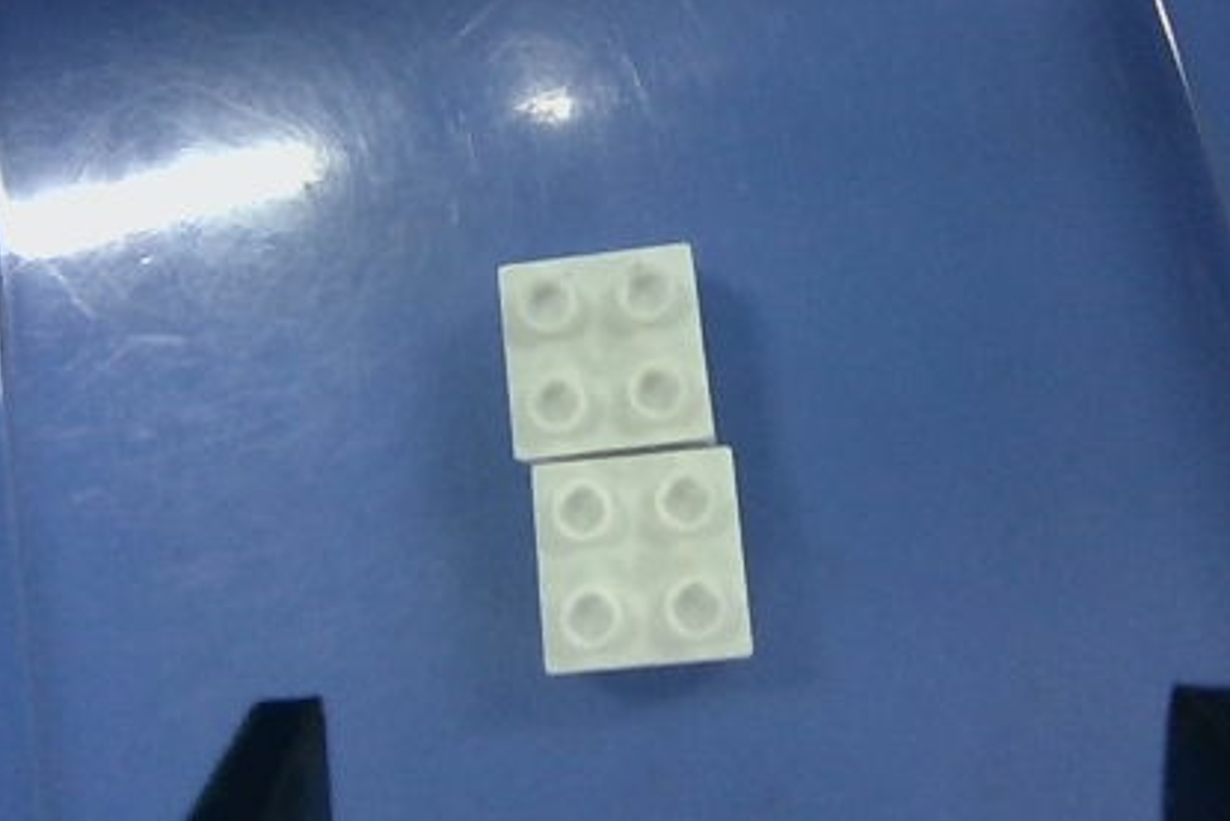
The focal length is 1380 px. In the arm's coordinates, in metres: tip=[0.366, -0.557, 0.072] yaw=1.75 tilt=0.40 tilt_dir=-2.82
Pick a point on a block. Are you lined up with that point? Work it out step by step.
Block: pixel (635, 532)
Spot straight below the gripper: (739, 697)
Gap right in the image ≈ -0.015 m
Gap up in the image ≈ 0.025 m
Image right, in the arm's axes = (cos(yaw), sin(yaw)) = (cos(1.75), sin(1.75)) = (-0.178, 0.984)
Image up, in the arm's axes = (-sin(yaw), cos(yaw)) = (-0.984, -0.178)
Move = gap right × image right + gap up × image up = -0.015 × (-0.178, 0.984) + 0.025 × (-0.984, -0.178) = (-0.022, -0.019) m
Target = tip + move = (0.366, -0.557) + (-0.022, -0.019) = (0.344, -0.576) m
Length of the move = √((-0.022)² + (-0.019)²) = 0.029 m
Lined up (within 0.02 m)? 0.029 ≥ 0.02, so no
